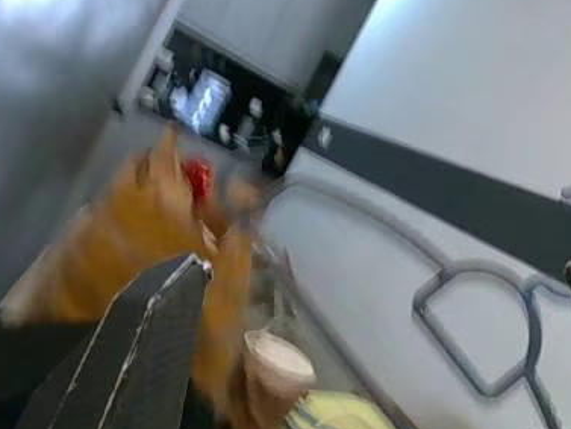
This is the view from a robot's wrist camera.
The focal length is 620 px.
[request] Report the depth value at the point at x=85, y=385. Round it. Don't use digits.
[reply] Three inches
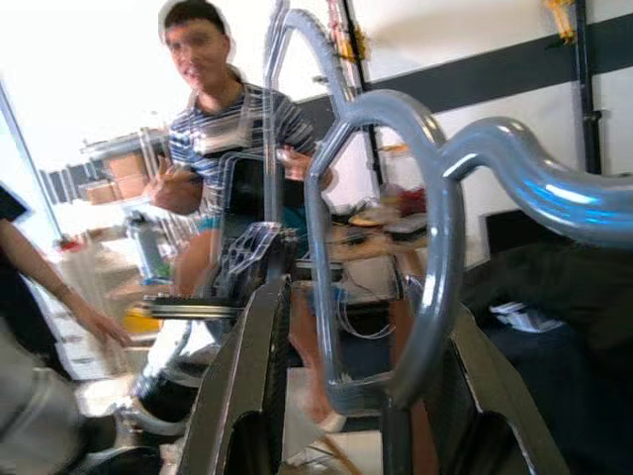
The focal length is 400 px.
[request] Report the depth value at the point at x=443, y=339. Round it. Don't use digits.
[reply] Three inches
